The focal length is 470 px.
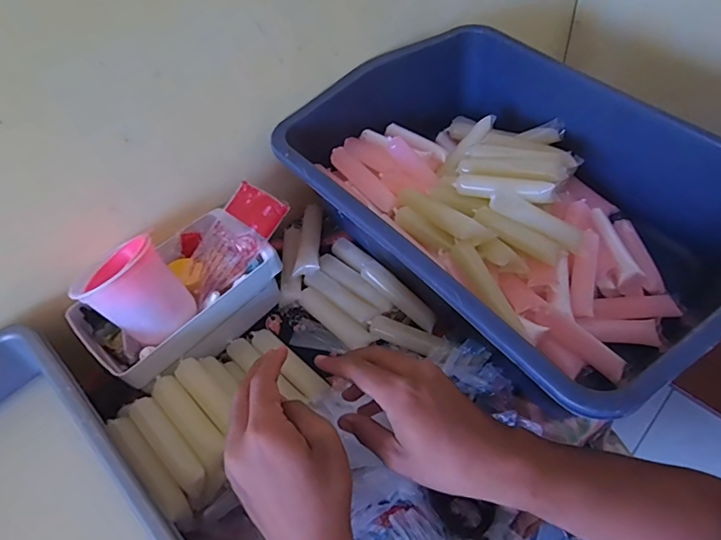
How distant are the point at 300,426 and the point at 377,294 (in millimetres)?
238

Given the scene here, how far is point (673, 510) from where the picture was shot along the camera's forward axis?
0.324 metres

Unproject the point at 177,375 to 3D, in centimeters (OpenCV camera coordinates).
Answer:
(-18.0, 10.5, 49.1)

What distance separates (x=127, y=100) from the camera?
0.456m

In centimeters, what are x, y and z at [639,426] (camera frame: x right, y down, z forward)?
(52.2, 29.3, 83.8)

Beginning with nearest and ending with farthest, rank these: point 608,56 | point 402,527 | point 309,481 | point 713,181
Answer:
point 309,481 → point 402,527 → point 713,181 → point 608,56

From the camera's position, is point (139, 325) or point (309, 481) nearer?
point (309, 481)

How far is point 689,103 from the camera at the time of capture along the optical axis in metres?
0.817

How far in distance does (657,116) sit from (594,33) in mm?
502

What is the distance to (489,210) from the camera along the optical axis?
0.511 m

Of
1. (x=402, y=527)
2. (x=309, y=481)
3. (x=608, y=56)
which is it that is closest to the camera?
(x=309, y=481)

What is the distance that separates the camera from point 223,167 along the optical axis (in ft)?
1.784

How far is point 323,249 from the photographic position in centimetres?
62.9

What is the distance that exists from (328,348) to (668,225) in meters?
0.446

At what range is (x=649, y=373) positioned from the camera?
1.124 feet

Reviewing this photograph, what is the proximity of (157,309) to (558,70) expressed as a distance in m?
0.544

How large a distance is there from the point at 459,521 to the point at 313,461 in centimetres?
19.6

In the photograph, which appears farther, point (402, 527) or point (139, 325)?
point (139, 325)

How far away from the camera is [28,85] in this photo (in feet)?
1.309

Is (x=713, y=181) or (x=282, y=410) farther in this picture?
(x=713, y=181)

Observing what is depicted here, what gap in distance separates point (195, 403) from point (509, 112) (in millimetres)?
551

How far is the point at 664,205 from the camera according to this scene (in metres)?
0.551

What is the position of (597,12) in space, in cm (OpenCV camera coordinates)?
(44.1, -48.0, 84.6)
